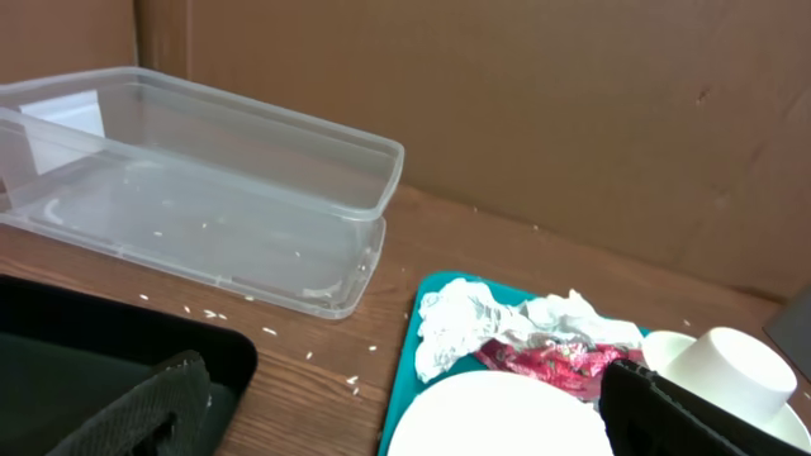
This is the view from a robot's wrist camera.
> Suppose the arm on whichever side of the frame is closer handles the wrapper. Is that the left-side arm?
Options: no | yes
no
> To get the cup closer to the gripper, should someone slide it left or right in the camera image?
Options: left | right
left
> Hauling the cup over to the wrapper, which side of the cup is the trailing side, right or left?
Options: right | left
right
